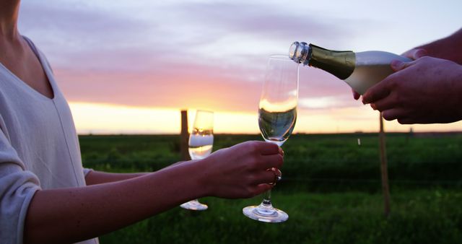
| distance between the champagne bottle at [346, 63] and the champagne flute at [276, 121] | 22 centimetres |
| width of the gold bottle foil in scene | 3 centimetres |
| the champagne flute at [276, 121] length estimate | 20 centimetres |
